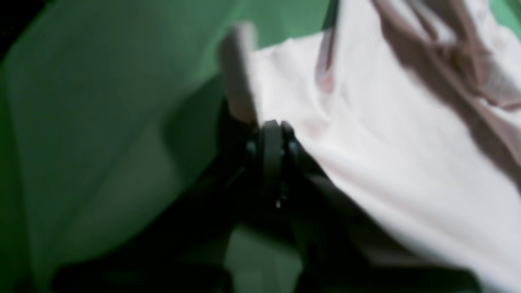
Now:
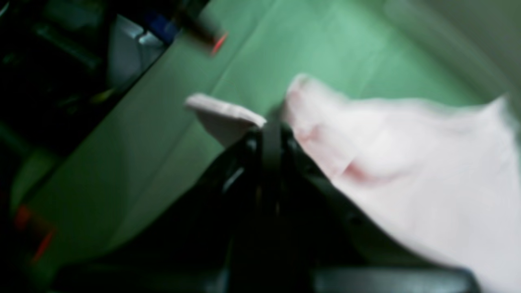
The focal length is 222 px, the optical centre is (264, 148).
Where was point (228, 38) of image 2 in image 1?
out of view
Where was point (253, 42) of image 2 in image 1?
out of view
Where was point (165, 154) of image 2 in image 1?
[119, 139]
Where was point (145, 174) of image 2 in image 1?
[73, 182]
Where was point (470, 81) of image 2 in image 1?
out of view
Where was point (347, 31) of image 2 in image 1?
out of view
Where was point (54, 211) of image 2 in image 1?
out of view
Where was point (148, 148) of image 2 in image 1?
[81, 123]
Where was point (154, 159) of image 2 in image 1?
[94, 148]
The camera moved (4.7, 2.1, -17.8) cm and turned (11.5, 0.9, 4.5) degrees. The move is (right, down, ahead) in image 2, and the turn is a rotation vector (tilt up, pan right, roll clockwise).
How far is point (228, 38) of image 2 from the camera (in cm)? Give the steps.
Match in image 1: out of view, so can't triangulate
Estimated depth ≈ 39.8 cm
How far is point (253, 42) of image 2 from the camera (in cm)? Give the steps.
Match in image 1: out of view, so can't triangulate
Estimated depth ≈ 40.8 cm
